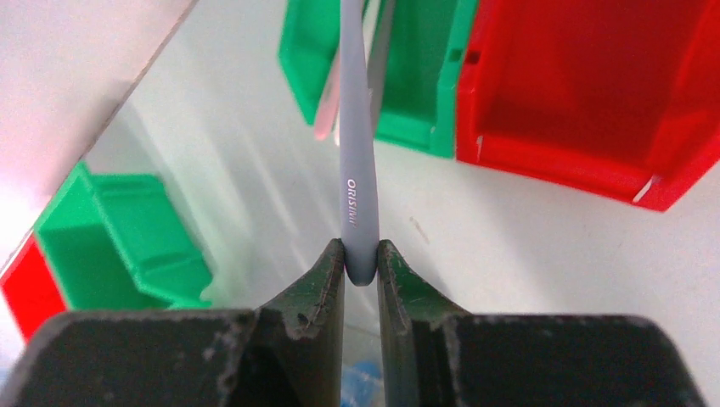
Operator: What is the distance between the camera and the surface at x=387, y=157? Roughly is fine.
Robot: Its depth is about 30 cm.
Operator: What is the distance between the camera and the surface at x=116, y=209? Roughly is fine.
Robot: Its depth is about 35 cm.
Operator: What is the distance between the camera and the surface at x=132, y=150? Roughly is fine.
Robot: Its depth is about 43 cm.
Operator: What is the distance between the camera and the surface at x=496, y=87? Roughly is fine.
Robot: Its depth is about 25 cm.
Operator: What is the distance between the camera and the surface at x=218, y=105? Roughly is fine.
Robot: Its depth is about 37 cm.
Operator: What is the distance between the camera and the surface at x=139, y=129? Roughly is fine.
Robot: Its depth is about 42 cm.
